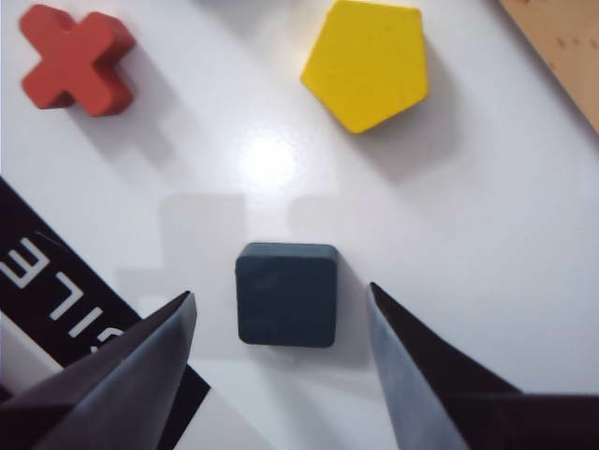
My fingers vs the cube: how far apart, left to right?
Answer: right: 0.002 m
